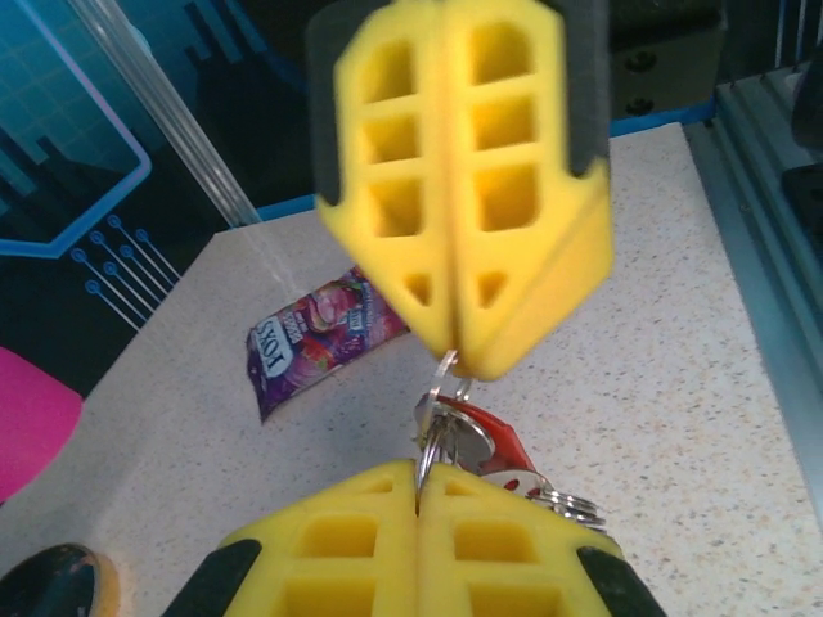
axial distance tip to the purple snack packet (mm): 340
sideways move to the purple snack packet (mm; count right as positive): -89
